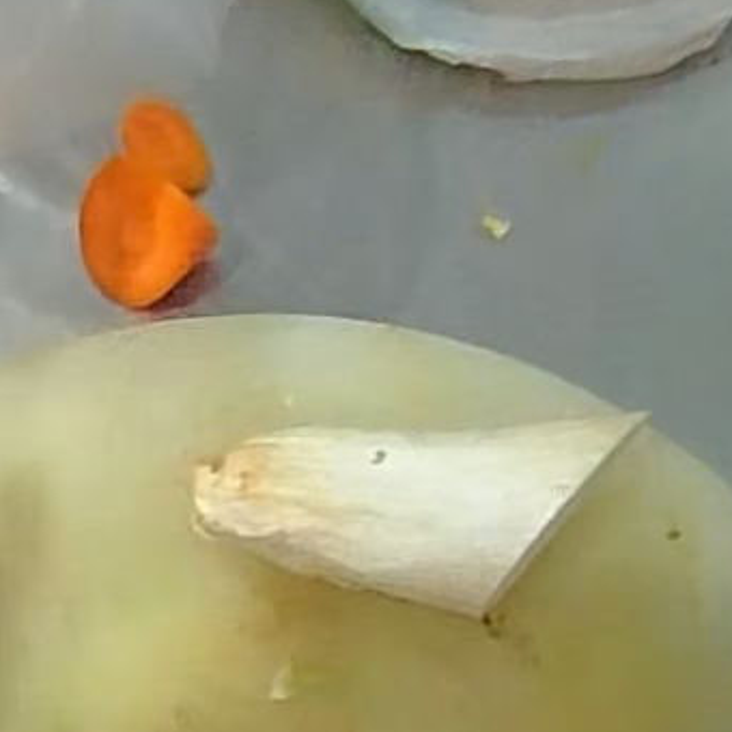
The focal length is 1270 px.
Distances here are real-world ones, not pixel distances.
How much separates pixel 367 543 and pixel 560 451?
2.46 inches

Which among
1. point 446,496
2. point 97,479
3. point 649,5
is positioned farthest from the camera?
point 649,5

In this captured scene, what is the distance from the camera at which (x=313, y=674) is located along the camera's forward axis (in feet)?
1.245

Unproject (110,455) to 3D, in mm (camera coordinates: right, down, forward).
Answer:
(-81, 28, 399)

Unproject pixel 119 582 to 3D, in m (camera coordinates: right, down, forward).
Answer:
(-0.076, 0.067, 0.387)

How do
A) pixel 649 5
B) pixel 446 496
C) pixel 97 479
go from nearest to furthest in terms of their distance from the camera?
pixel 446 496, pixel 97 479, pixel 649 5

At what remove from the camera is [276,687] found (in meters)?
0.378

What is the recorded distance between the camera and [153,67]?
15.91 inches

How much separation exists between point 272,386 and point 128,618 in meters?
0.088

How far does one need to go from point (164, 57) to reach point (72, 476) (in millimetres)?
135

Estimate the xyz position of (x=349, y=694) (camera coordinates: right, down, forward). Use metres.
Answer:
(-0.005, 0.099, 0.377)

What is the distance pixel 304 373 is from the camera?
0.416 m

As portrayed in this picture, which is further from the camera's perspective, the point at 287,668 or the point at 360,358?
the point at 360,358

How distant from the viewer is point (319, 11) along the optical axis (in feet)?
1.747

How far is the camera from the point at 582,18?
493mm

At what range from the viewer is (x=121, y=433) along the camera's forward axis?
1.319 feet

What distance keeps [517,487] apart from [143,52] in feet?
0.577

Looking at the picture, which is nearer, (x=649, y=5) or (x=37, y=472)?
(x=37, y=472)

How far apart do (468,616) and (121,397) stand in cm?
13.0

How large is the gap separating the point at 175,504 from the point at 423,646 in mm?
89

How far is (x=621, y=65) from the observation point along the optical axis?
1.669 feet

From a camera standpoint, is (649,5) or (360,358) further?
(649,5)

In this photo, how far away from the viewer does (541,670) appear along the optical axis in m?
0.381
